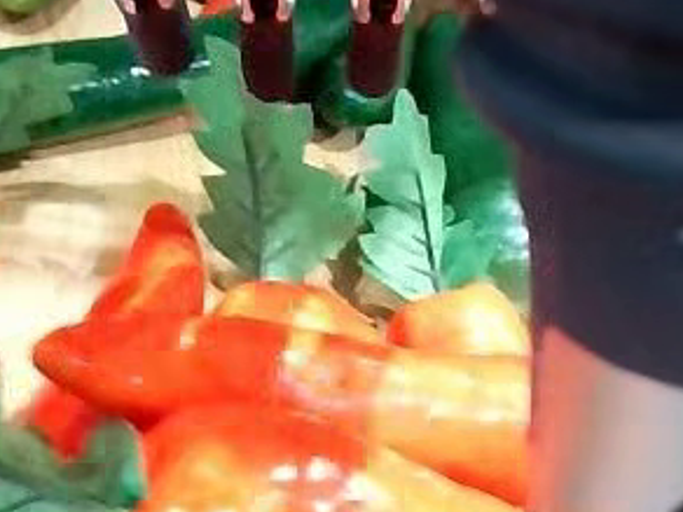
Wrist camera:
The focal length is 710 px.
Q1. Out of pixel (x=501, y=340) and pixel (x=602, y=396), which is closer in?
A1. Pixel (x=602, y=396)

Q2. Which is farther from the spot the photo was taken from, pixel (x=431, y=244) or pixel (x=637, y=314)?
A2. Pixel (x=431, y=244)

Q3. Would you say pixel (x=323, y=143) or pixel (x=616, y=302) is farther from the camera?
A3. Pixel (x=323, y=143)

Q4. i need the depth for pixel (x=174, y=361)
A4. ~133 mm

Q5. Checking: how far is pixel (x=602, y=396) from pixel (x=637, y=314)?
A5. ~10 mm

